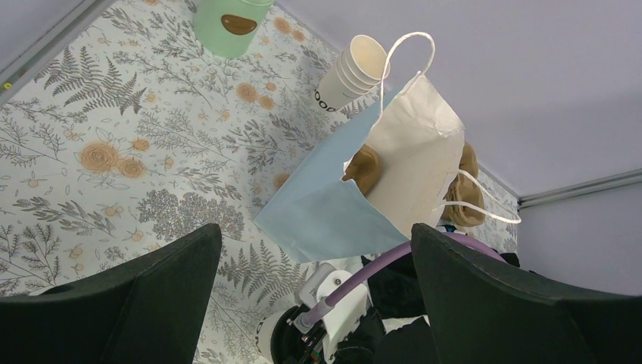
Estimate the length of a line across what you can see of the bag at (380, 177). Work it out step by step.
True size ≈ 30.3 cm
Edges: (314, 260), (443, 99)
Size in the image = √((443 - 314)² + (260 - 99)²) = 206 px
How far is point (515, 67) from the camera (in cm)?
69.1
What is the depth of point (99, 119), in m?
0.459
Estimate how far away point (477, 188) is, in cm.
79.7
